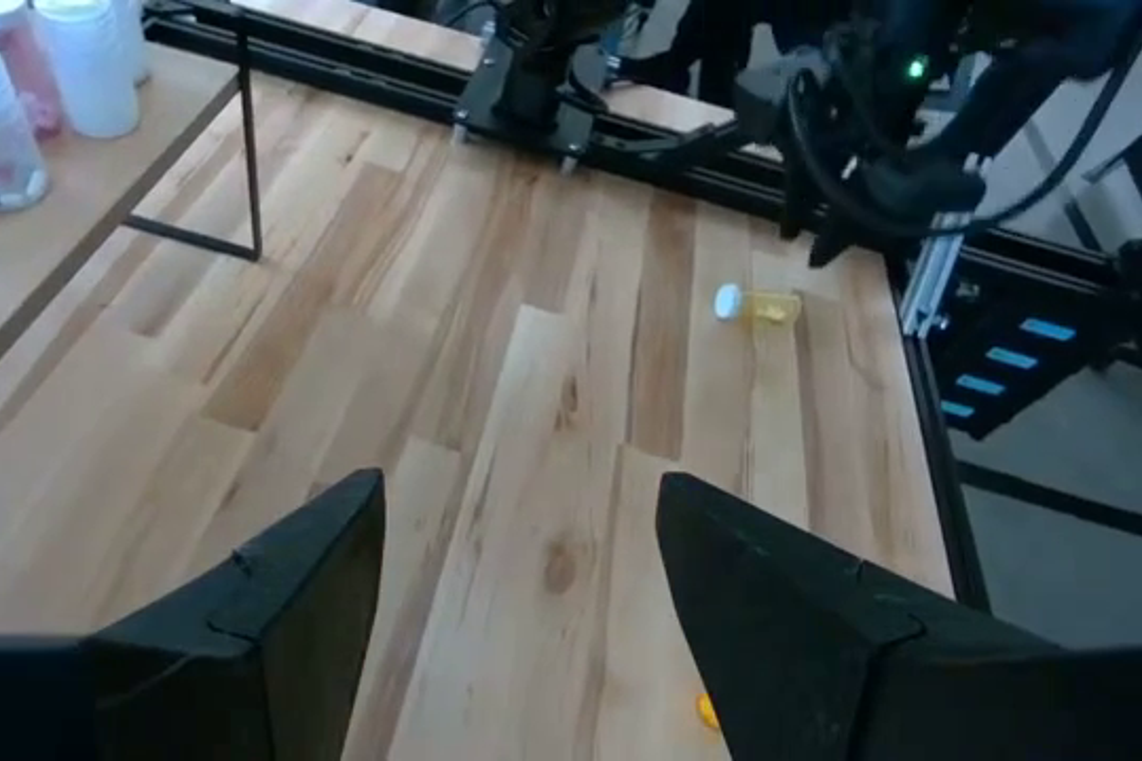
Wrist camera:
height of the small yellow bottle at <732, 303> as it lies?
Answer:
I'd say 0.019 m.
